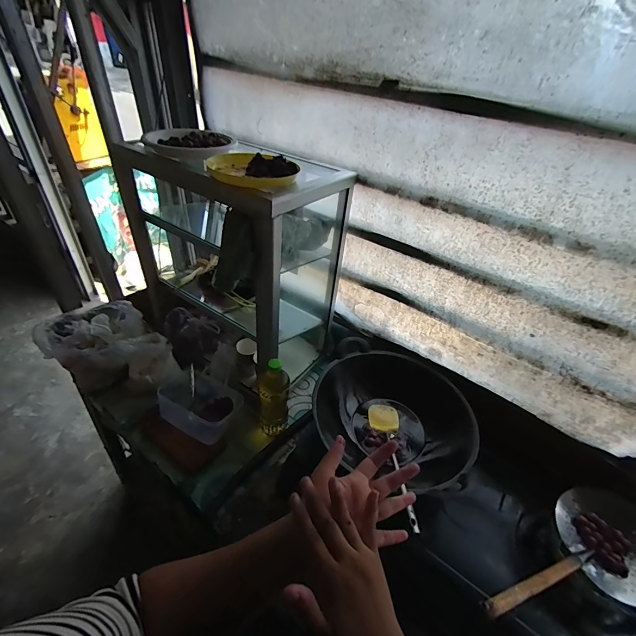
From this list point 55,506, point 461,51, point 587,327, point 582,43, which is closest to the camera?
point 582,43

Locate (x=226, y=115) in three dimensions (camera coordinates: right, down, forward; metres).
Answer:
(-0.252, -0.554, 0.924)

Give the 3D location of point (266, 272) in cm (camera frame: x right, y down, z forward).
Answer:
(-10.2, -8.9, 67.0)

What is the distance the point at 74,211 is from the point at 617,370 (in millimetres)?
2588

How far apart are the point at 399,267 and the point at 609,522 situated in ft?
2.072

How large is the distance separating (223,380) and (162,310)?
1.096 ft

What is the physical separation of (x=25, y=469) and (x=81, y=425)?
0.308 m

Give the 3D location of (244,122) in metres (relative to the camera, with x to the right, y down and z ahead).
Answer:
(-0.194, -0.511, 0.887)

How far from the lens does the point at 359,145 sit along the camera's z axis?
0.746 metres

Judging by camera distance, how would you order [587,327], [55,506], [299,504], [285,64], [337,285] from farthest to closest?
1. [55,506]
2. [337,285]
3. [285,64]
4. [587,327]
5. [299,504]

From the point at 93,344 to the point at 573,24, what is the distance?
1135mm

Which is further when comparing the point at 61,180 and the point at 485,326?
the point at 61,180

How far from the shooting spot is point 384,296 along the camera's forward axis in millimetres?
913

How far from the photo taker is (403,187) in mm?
727

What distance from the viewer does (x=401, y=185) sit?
28.66 inches

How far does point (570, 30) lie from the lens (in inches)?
19.14

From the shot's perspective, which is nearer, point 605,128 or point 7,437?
point 605,128

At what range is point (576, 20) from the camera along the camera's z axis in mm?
479

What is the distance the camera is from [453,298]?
0.781 m

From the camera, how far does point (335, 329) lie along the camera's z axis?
105.9 centimetres

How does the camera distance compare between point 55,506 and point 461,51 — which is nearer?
point 461,51

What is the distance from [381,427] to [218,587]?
51.7cm

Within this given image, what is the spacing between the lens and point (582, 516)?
2.009 feet
